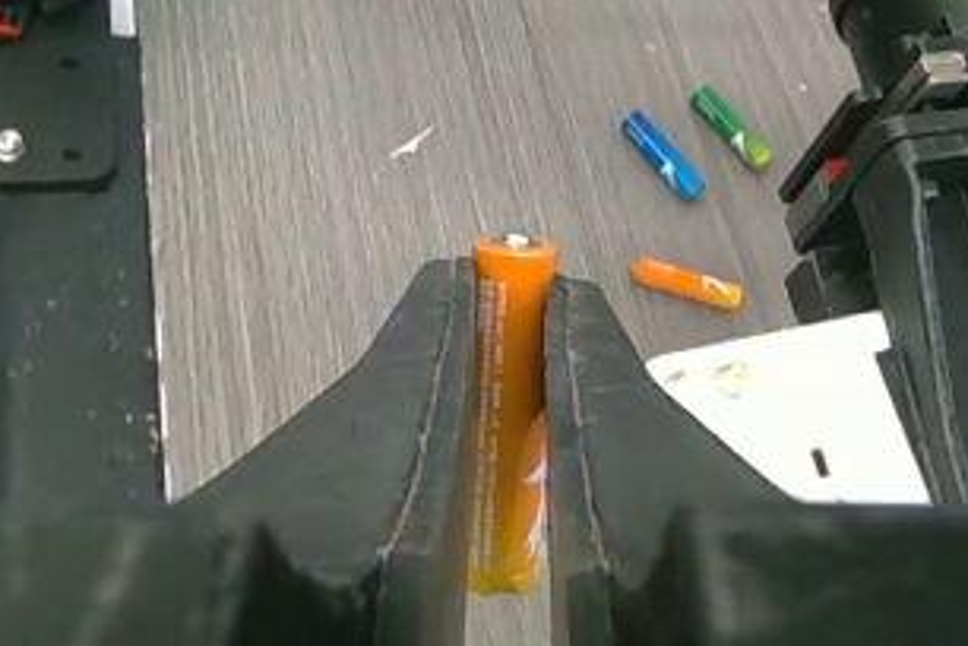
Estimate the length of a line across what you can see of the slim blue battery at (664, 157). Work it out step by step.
Actual size ~ 4.3 cm
Edges: (628, 117), (698, 195)
Size in pixels = sqrt((698 - 628)**2 + (195 - 117)**2) = 105 px
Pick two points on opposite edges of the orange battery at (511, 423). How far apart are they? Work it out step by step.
Actual size ~ 3.7 cm
Edges: (508, 591), (516, 236)
Size in pixels = sqrt((516 - 508)**2 + (591 - 236)**2) = 355 px
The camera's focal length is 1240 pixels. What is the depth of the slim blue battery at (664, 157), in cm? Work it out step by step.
Distance = focal length * actual size / size in pixels = 1240 * 4.3 / 105 = 50.8 cm
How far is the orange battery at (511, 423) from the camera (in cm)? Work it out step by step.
Distance = focal length * actual size / size in pixels = 1240 * 3.7 / 355 = 12.9 cm
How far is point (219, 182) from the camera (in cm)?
44.9
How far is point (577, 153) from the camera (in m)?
0.502
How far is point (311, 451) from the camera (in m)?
0.089
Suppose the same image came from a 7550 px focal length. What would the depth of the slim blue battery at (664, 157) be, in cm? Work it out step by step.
Distance = focal length * actual size / size in pixels = 7550 * 4.3 / 105 = 309.2 cm
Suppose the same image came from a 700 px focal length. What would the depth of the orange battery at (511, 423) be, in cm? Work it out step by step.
Distance = focal length * actual size / size in pixels = 700 * 3.7 / 355 = 7.3 cm
